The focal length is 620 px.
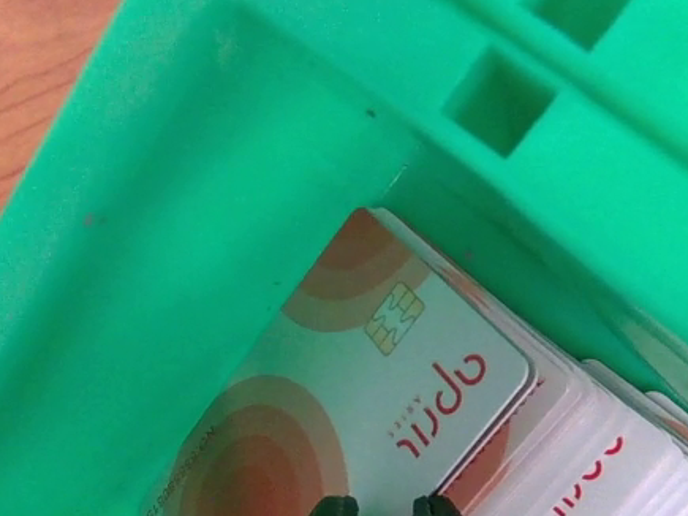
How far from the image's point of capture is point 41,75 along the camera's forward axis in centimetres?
16.0

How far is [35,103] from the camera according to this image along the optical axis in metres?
0.160

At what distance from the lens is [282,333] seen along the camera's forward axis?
12.6 cm

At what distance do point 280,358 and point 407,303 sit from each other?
3.1cm

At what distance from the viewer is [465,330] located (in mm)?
101

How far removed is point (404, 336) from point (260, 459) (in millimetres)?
40

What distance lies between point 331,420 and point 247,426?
0.075 feet

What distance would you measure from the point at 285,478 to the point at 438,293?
46 mm

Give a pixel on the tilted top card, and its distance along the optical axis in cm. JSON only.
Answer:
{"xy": [397, 387], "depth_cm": 10.5}

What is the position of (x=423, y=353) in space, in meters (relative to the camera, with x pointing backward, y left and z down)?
(-0.104, -0.014, 0.016)

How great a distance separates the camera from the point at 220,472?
128 millimetres

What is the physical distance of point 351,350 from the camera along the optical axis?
114 millimetres

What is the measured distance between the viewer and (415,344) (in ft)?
0.347

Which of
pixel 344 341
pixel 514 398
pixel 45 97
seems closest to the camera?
pixel 514 398

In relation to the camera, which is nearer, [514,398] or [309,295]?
[514,398]

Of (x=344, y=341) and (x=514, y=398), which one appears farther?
(x=344, y=341)

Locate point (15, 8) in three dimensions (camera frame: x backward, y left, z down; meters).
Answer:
(-0.163, 0.082, -0.062)

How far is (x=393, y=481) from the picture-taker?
99 mm
